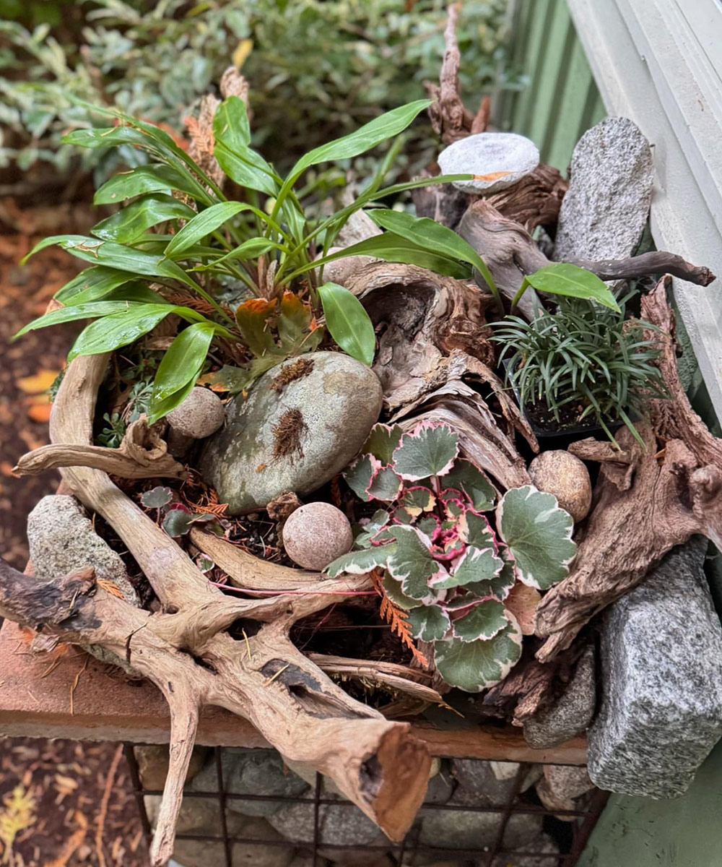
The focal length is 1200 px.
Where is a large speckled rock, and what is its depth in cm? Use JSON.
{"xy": [291, 430], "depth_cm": 107.0}
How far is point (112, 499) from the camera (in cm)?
108.3
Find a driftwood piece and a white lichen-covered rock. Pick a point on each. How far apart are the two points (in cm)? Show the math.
Driftwood piece: pixel (528, 257), depth ≈ 113.1 cm
White lichen-covered rock: pixel (72, 545), depth ≈ 105.9 cm
Gap in the image plane ≈ 49.0 cm
Depth gap = 113.1 - 105.9 = 7.2 cm
Straight-line distance = √(gap in the image plane² + depth gap²) = √(49.0² + 7.2²) = 49.5 cm
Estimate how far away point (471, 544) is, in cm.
98.9
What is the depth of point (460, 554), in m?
0.99
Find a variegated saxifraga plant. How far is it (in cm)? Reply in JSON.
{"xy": [453, 547], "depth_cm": 99.1}
